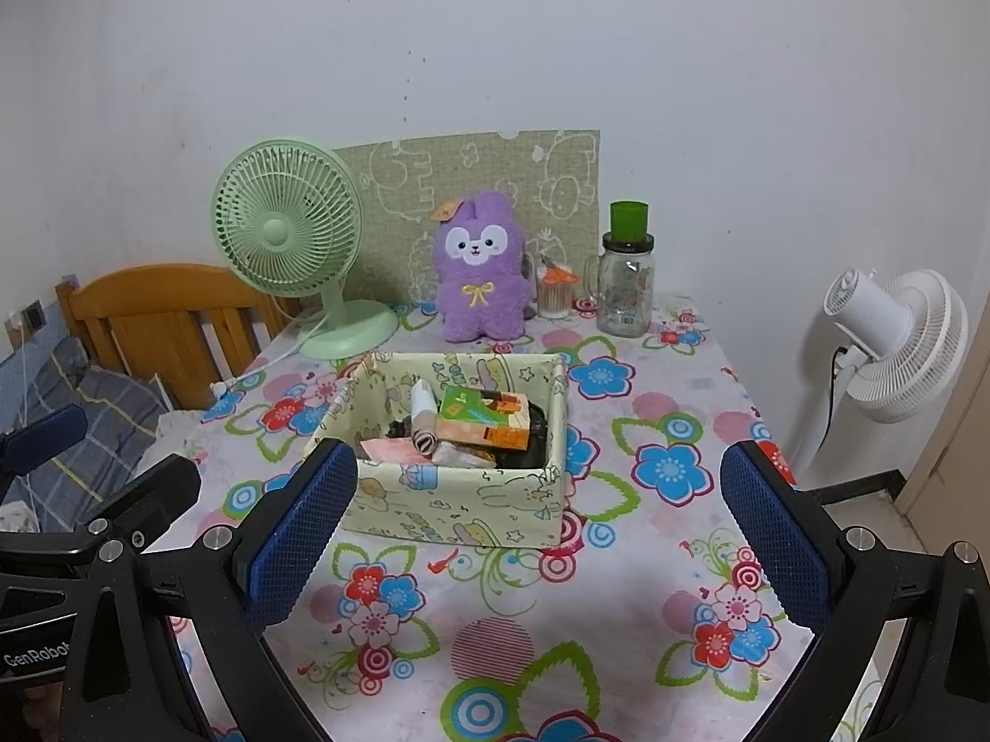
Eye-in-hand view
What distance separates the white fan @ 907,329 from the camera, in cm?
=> 54.6 cm.
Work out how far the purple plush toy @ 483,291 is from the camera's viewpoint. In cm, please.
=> 61.1 cm.
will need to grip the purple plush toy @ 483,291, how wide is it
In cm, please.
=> 12.5 cm.
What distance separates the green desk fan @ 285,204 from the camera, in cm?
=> 45.8 cm.
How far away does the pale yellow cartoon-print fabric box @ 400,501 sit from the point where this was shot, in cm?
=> 29.4 cm.
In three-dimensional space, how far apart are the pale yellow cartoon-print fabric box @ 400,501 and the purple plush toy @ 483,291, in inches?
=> 14.2 in.
